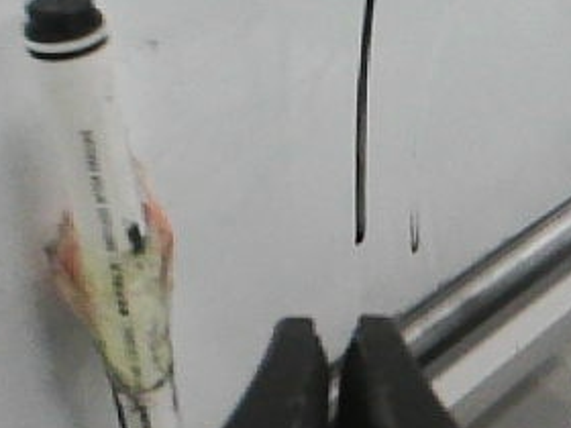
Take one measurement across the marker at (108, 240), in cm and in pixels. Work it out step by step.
Actual span ≈ 1.4 cm
Edges: (80, 247), (148, 232)
Span in the image = sqrt((148 - 80)^2 + (247 - 232)^2) = 70 px
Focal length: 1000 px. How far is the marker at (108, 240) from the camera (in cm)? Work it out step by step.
Depth = focal length * actual span / span in the image = 1000 * 1.4 / 70 = 20.0 cm
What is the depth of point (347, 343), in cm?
10.3
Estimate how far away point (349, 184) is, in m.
0.298
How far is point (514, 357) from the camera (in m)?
0.405
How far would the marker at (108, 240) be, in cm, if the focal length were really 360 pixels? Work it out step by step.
Depth = focal length * actual span / span in the image = 360 * 1.4 / 70 = 7.2 cm
